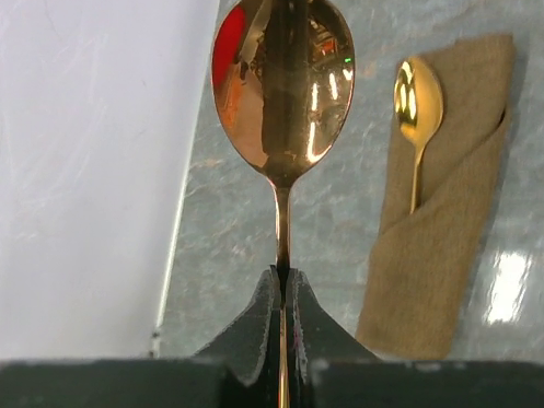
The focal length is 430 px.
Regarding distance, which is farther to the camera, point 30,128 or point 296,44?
point 30,128

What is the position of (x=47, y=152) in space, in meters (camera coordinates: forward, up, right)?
(0.543, 0.063, -0.278)

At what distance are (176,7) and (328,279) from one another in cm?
45.3

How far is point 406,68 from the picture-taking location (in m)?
0.341

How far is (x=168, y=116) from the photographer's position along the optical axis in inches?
25.43

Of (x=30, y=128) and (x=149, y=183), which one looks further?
(x=149, y=183)

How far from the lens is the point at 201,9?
0.650 metres

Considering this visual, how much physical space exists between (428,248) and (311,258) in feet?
0.454

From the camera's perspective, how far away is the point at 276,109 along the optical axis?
129 millimetres

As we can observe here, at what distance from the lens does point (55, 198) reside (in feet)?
1.837

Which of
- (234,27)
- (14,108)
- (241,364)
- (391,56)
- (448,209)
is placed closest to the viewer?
(241,364)

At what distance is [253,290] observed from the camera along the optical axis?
0.485 meters

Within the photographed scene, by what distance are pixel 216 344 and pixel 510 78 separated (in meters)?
0.308

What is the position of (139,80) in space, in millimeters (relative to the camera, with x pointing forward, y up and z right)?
(607, 171, -183)

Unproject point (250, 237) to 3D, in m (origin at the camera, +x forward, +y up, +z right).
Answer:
(0.498, -0.040, -0.025)

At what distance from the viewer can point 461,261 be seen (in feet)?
1.009

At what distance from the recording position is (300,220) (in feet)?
1.466

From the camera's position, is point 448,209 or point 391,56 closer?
point 448,209

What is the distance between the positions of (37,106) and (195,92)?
0.218 m

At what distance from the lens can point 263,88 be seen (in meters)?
0.127

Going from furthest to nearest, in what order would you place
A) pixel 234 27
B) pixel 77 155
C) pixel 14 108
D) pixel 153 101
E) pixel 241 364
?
1. pixel 153 101
2. pixel 77 155
3. pixel 14 108
4. pixel 234 27
5. pixel 241 364

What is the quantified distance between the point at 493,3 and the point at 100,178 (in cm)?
50.1

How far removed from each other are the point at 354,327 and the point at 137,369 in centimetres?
37.8
